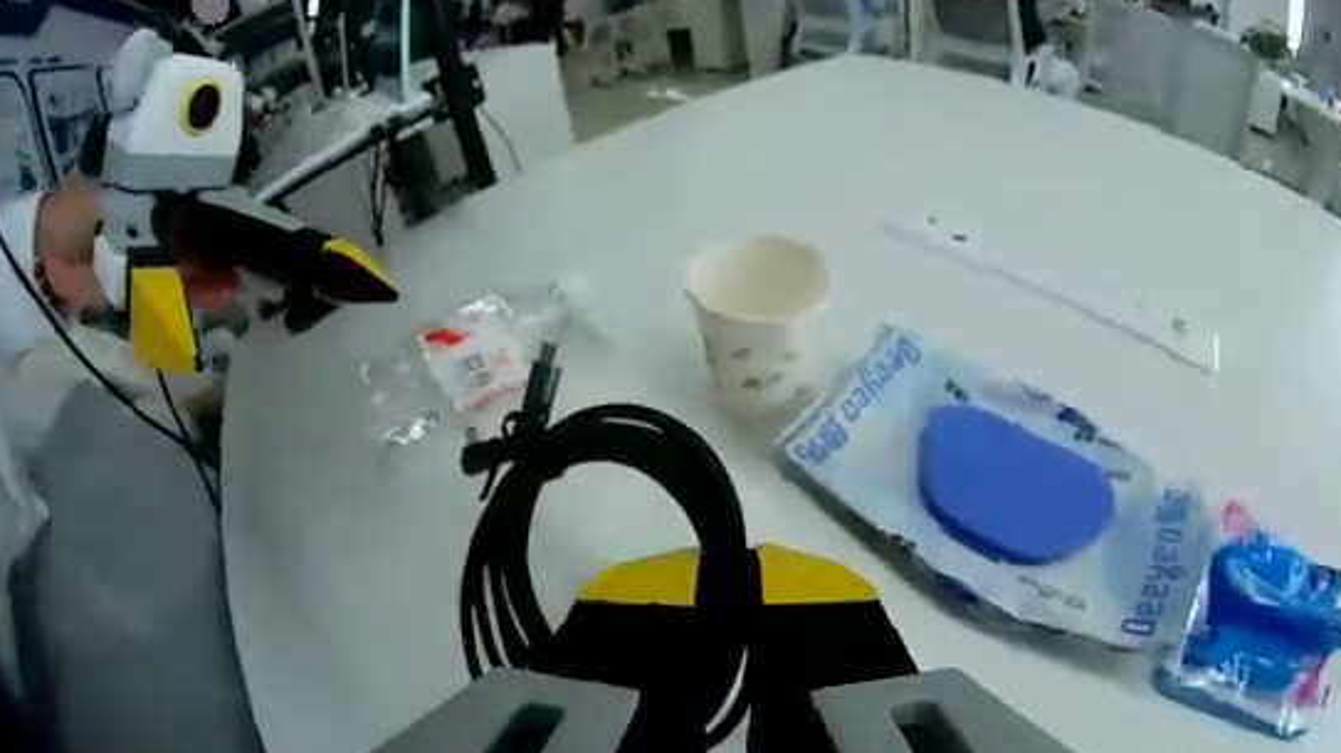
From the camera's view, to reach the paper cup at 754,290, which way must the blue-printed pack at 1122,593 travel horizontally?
left
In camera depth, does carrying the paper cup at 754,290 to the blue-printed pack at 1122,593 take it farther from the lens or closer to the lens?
closer
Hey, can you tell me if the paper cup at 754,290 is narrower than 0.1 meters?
yes
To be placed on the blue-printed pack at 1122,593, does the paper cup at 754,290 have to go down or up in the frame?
down
